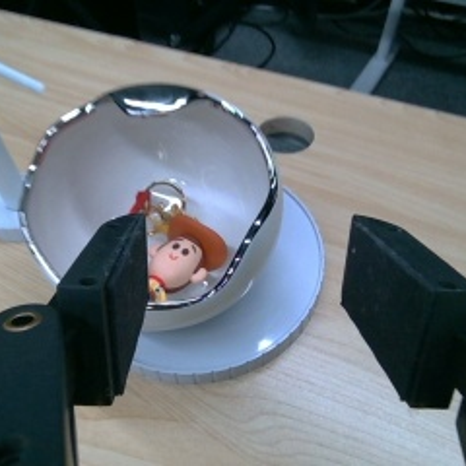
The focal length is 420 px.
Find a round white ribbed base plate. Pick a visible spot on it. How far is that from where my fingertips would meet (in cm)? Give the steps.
Where the fingertips would meet: at (246, 257), depth: about 11.2 cm
Round white ribbed base plate: at (208, 352), depth: about 23.7 cm
Forward = object depth - fingertip depth = 23.7 - 11.2 = 12.5 cm
Right of the fingertips: about -1.1 cm
Down from the fingertips: about 6.1 cm
Straight-line distance = sqrt(forward^2 + right^2 + down^2) = sqrt(12.5^2 + (-1.1)^2 + 6.1^2) = 14.0 cm
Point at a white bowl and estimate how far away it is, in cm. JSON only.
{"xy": [158, 131], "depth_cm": 26.5}
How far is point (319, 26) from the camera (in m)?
1.718
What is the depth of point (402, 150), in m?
0.348
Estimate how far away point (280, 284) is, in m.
0.261
